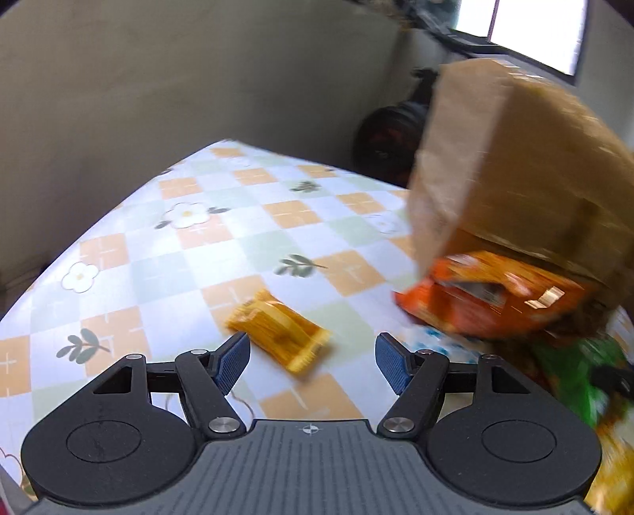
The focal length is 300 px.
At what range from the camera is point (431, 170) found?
300mm

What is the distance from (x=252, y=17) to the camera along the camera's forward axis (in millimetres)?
722

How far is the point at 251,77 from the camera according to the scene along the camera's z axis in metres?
0.892

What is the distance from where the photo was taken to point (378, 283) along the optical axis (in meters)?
0.283

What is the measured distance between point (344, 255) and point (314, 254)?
0.033 metres

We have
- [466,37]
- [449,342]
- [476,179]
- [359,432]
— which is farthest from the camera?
[466,37]

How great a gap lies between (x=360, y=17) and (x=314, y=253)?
131.6cm

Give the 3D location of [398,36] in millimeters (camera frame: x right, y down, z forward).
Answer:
(416, -1193, 1143)

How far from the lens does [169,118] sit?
79.5 cm

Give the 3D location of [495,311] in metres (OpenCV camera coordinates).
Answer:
(0.117, 0.031, 0.166)

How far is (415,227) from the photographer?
0.345 meters

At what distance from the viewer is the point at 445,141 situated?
27.3 cm

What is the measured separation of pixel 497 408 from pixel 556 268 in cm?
23.7

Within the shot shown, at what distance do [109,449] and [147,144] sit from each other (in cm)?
101.8

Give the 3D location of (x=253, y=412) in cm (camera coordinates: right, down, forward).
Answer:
(-4.2, 9.5, 16.9)

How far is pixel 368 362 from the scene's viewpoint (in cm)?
21.3

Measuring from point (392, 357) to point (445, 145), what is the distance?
249 mm

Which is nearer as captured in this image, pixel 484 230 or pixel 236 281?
pixel 484 230

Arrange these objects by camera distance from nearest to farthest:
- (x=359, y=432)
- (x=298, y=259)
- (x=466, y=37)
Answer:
(x=359, y=432) → (x=298, y=259) → (x=466, y=37)

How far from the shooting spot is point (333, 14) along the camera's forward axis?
2.922 feet

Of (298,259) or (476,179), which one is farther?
(298,259)

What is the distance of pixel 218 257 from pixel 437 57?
1184 millimetres

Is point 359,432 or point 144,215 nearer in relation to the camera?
point 359,432
